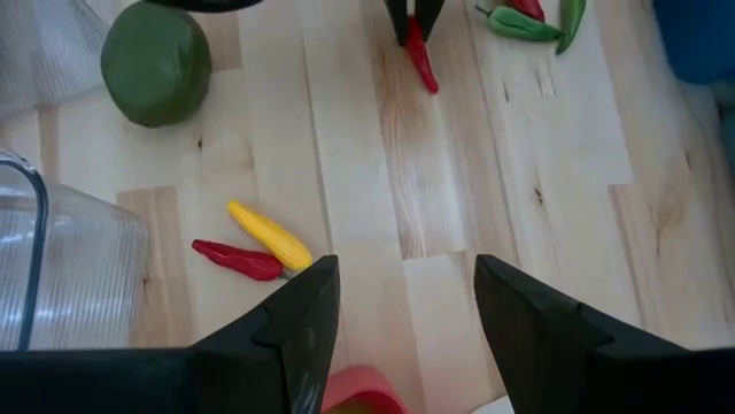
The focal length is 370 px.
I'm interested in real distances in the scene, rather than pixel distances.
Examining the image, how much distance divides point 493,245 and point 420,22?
6.21 inches

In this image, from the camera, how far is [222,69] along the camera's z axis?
0.26m

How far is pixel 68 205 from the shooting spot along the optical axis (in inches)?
9.37

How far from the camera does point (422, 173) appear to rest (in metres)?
0.26

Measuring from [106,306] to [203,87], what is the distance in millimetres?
151

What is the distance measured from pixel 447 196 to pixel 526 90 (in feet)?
0.32

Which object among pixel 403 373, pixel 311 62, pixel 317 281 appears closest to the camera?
pixel 317 281

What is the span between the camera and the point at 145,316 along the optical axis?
0.765 ft

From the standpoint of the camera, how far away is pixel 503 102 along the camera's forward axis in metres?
0.27

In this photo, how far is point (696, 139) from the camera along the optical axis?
0.27 m

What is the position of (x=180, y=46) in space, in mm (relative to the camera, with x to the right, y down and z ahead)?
(-113, -96, 216)

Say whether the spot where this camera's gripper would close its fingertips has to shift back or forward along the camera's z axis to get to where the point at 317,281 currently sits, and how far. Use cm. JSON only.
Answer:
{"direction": "back", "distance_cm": 2.4}

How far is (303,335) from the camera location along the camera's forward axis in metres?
0.07

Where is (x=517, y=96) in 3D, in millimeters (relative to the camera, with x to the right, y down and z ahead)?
(103, -83, 267)

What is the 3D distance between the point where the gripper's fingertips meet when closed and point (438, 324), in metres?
0.15

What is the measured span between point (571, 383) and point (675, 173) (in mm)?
283

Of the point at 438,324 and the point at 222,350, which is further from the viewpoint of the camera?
the point at 438,324

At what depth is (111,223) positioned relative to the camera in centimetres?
23.8

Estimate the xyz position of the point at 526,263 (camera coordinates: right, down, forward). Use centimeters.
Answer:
(10.4, 3.6, 25.3)

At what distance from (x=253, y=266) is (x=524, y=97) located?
0.22m

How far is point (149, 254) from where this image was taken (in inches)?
9.36

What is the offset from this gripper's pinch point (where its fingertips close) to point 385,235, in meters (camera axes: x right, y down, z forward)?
(-0.003, -0.003, 0.140)

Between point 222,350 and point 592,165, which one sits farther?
point 592,165

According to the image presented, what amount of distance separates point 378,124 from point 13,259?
0.814ft

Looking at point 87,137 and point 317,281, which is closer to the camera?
point 317,281

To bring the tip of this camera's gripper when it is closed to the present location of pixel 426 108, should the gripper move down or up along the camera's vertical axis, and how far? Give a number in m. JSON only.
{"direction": "up", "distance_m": 0.090}

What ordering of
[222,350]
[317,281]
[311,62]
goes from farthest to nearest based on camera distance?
[311,62] → [317,281] → [222,350]
